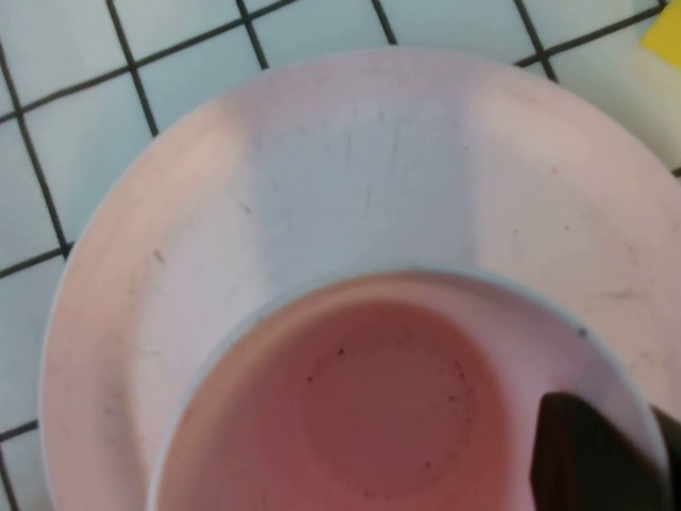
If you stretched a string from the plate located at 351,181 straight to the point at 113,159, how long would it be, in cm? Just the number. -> 9.5
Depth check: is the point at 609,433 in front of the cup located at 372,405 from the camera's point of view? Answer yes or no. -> Yes.
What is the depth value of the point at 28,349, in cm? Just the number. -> 24.7
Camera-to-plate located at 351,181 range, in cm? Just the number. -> 22.6
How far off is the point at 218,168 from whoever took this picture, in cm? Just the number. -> 22.3
